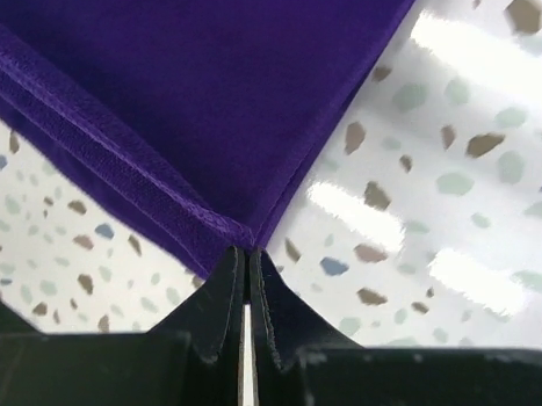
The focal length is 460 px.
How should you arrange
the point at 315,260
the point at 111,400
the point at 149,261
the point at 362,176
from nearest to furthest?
the point at 111,400 → the point at 362,176 → the point at 315,260 → the point at 149,261

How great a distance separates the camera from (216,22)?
0.916ft

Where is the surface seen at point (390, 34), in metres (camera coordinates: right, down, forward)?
(0.069, -0.097, 0.265)

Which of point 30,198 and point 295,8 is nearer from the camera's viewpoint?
point 295,8

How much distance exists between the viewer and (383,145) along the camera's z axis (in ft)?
0.94

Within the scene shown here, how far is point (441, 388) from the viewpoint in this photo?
0.104 feet

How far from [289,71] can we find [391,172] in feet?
0.29

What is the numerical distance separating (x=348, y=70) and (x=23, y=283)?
0.35 m

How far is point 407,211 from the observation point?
0.29m

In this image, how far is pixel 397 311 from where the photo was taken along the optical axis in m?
0.31

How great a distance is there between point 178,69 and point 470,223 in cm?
20.3

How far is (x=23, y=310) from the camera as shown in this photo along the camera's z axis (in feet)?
1.41

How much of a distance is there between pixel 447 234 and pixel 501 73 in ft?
0.32

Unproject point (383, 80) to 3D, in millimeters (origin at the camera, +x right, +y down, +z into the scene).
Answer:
(67, -74, 277)

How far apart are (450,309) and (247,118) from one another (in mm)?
177

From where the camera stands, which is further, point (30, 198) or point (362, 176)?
point (30, 198)

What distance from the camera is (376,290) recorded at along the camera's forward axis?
0.31 metres

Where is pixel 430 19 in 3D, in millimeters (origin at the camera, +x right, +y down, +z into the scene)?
(90, -104, 261)

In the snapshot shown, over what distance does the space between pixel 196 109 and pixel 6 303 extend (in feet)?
1.00

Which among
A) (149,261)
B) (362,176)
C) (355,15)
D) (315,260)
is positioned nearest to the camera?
(355,15)

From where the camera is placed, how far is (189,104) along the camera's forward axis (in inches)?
11.15

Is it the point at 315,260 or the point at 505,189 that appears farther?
the point at 315,260

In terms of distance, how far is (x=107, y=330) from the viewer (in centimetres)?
39.8
